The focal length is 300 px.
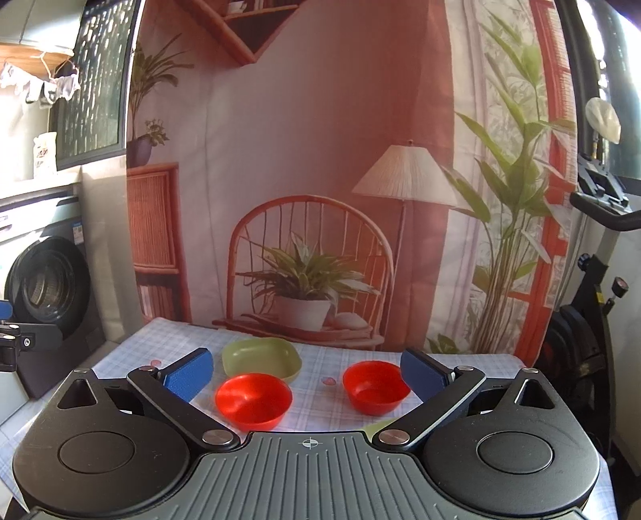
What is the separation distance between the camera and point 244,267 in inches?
29.45

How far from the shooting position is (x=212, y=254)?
0.752m

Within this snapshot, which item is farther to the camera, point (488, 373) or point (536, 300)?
point (536, 300)

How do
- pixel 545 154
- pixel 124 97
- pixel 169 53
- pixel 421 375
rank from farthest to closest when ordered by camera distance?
1. pixel 124 97
2. pixel 169 53
3. pixel 545 154
4. pixel 421 375

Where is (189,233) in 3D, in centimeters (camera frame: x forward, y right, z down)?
(73.9, -31.0, -11.9)

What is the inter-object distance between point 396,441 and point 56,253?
153.7 centimetres

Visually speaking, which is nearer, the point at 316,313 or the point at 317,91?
the point at 317,91

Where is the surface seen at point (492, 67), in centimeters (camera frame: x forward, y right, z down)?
(47.2, 44.0, -50.4)

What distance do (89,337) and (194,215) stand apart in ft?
3.761

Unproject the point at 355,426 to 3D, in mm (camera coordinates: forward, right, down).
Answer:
(435, 76, 236)

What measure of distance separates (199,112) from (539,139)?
2.791 ft

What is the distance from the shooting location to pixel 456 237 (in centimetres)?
63.9

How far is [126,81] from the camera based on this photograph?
3.444 ft

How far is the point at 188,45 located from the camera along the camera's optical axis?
562mm

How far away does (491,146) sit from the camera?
0.548 meters

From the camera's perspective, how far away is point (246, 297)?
779mm

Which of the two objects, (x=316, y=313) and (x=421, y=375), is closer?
(x=421, y=375)

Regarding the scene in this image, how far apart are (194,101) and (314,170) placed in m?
0.361

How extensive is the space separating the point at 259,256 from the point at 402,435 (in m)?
0.694

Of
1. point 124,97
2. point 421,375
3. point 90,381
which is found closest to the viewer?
point 90,381

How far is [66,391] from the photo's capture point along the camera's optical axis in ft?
0.205

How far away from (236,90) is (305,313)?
23.08 inches

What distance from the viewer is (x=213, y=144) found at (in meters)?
0.651
